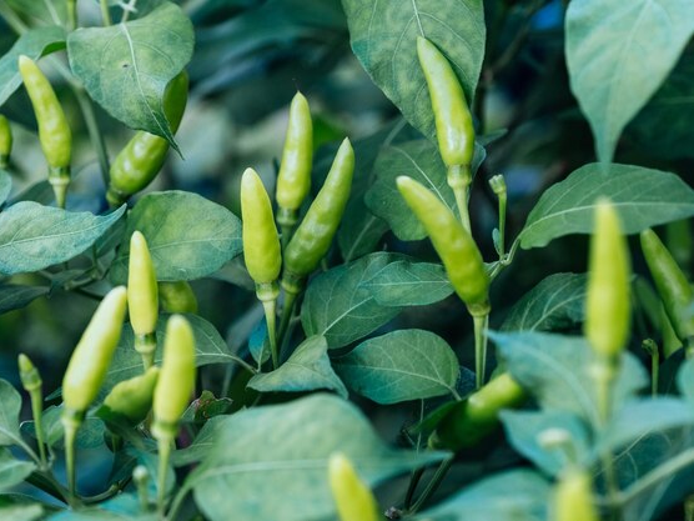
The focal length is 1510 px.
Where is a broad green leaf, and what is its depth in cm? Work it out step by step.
Location: (564, 371)
Edge pixels: (491, 337), (634, 394)
Apparent size = sqrt((634 - 491)^2 + (394 - 337)^2) = 154 px
True size ≈ 3.4 cm
Depth = focal length * true size / apparent size = 1510 * 3.4 / 154 = 33.3 cm
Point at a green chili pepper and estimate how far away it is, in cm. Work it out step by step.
Location: (449, 121)
Edge pixels: (422, 36), (469, 229)
Apparent size = sqrt((469 - 422)^2 + (229 - 36)^2) = 199 px
True size ≈ 5.2 cm
Depth = focal length * true size / apparent size = 1510 * 5.2 / 199 = 39.5 cm
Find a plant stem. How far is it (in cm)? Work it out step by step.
Location: (481, 346)
Edge pixels: (479, 387), (481, 315)
Apparent size = sqrt((481 - 479)^2 + (387 - 315)^2) = 72 px
True size ≈ 1.9 cm
Depth = focal length * true size / apparent size = 1510 * 1.9 / 72 = 39.8 cm
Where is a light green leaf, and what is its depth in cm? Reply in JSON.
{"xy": [38, 236], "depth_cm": 40.1}
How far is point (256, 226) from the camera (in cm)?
39.2
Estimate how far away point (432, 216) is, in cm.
36.7
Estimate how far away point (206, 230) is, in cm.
41.3
